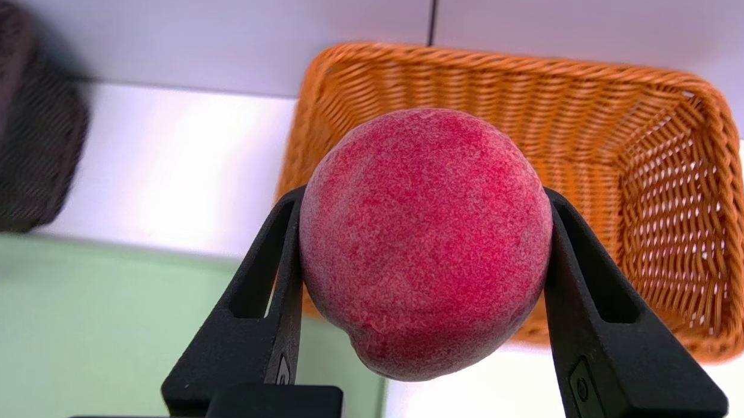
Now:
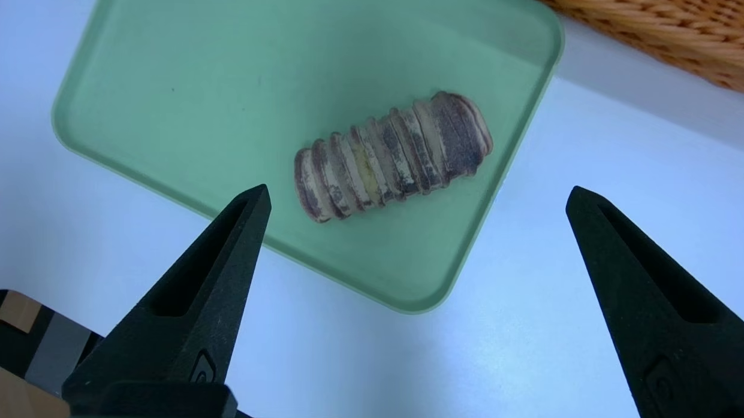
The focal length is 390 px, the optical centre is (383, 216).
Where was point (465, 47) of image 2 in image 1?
[303, 332]
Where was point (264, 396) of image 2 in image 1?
out of view
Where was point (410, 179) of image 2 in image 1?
out of view
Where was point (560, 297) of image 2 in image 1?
out of view
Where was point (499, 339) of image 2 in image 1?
out of view
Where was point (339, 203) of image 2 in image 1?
out of view
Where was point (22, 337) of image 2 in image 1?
out of view
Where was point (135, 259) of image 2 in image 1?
out of view
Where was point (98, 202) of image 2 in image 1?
out of view
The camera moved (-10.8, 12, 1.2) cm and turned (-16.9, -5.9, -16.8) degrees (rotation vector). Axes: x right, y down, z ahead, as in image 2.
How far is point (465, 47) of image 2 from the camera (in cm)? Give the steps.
In image 1: (303, 332)
Lens distortion: small
With the camera's turn undone = (303, 332) rotated by (16.9, 5.9, 16.8) degrees = (334, 194)
Disparity in y = 194 - 47 = 147 px
Pixels from centre = 194 - 216 = -22 px
Depth = (focal length * move down - pixels from centre * move ahead) / disparity = (390 * 12 - (-22) * 1.2) / 147 = (4680 - (-26.4)) / 147 = 4706.4 / 147 = 32.0 cm
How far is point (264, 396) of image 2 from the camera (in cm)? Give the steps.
In image 1: out of view, so can't triangulate
Depth by eye ≈ 33.1 cm
